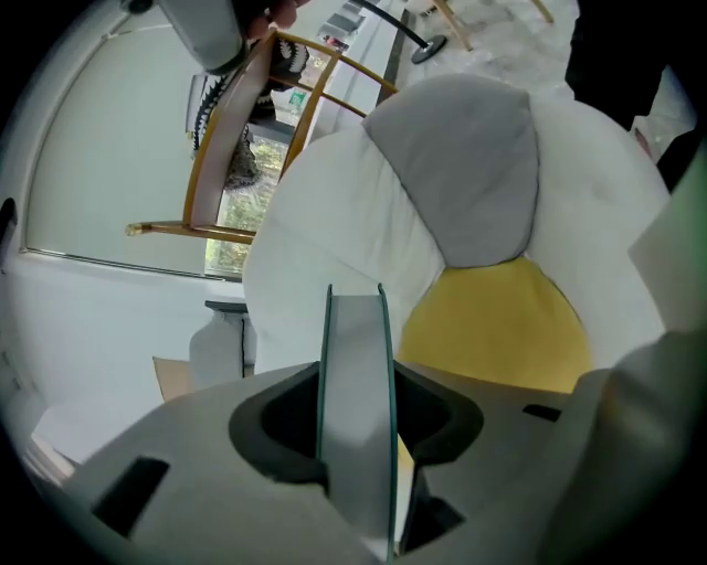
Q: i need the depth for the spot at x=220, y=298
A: 574 mm
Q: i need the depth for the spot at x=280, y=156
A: 635 mm
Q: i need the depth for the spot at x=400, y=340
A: 330 mm
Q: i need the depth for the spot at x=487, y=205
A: 189 mm
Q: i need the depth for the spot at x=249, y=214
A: 639 mm
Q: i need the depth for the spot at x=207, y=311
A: 557 mm
